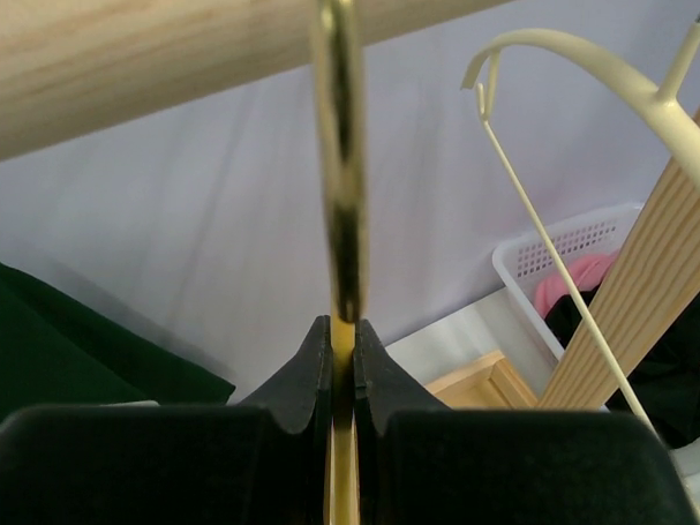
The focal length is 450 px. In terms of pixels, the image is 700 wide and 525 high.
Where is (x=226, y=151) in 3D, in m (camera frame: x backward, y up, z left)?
(-0.342, 0.084, 0.093)

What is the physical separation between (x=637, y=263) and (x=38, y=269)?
1.369 feet

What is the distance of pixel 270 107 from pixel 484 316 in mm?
474

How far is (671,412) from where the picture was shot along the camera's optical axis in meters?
0.477

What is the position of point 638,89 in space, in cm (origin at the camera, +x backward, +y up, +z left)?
(-16.0, 6.2, -10.3)

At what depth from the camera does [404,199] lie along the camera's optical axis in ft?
1.544

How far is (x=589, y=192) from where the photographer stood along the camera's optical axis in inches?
25.21

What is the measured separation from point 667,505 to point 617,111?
2.058 ft

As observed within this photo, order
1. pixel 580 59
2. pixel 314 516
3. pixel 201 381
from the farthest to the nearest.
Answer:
pixel 201 381 → pixel 580 59 → pixel 314 516

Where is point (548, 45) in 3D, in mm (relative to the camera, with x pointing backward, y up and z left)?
(-213, 103, -94)

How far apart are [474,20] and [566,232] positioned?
1.240 feet

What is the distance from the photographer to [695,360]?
505 millimetres

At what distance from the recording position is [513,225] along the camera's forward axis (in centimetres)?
61.1

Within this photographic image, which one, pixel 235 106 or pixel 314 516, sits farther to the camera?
pixel 235 106

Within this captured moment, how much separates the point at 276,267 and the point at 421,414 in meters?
0.425

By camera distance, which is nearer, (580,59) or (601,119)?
(580,59)

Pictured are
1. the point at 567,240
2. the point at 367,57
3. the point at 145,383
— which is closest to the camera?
the point at 367,57

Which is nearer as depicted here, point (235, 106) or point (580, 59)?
point (580, 59)

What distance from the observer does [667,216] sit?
0.249 metres

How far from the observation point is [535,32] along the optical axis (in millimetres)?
226

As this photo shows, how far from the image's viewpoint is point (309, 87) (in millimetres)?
339

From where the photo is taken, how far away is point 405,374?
0.095m

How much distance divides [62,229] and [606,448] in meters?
0.370
